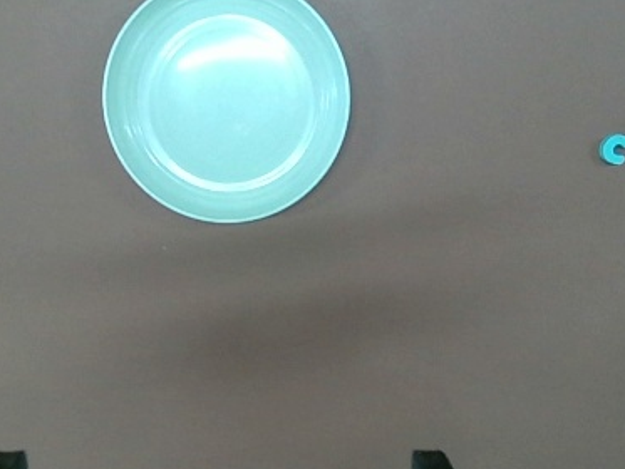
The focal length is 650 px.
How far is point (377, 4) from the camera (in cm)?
52.4
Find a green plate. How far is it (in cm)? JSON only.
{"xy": [227, 96], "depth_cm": 53.5}
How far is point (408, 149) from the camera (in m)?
0.55
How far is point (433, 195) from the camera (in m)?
0.55
